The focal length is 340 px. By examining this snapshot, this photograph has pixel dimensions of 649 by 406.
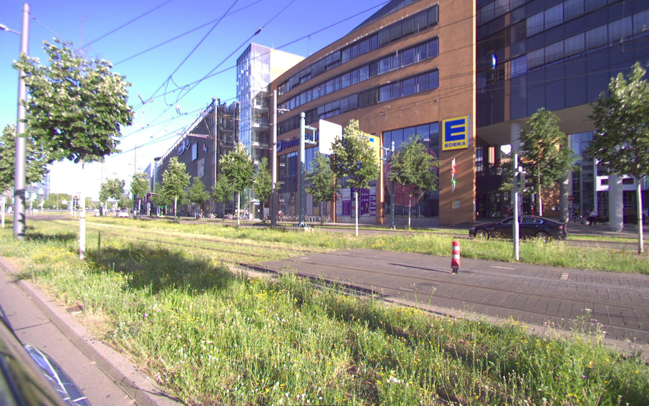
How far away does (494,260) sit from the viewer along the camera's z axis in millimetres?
11229

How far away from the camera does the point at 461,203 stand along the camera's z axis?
32.2 meters

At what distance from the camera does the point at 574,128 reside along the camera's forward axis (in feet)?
114

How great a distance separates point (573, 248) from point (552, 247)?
85cm

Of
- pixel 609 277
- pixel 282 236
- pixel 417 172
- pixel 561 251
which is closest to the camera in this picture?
pixel 609 277

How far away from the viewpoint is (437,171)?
34.1 meters

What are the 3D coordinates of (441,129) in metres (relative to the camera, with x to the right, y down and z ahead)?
(12.10, -6.93, 33.42)

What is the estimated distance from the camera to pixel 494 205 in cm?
3524

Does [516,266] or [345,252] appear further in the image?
[345,252]

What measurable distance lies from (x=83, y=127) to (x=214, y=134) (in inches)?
2655

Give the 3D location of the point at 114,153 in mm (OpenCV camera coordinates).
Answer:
(-5829, -1342, 9567)

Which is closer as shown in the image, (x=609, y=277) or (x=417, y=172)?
(x=609, y=277)

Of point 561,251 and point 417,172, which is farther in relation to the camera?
point 417,172

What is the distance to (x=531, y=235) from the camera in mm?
17152

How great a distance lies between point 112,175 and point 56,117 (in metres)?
47.6

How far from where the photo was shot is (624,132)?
11631 millimetres

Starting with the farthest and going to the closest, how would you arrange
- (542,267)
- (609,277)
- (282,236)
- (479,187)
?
1. (479,187)
2. (282,236)
3. (542,267)
4. (609,277)

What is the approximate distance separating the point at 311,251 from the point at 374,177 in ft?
19.7

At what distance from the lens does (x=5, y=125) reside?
15.4 metres

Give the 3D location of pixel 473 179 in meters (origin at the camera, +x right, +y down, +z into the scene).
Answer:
(14.38, -2.05, 31.54)

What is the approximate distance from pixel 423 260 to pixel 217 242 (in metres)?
11.1

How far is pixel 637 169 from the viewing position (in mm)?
11839

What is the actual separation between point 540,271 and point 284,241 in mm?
11446
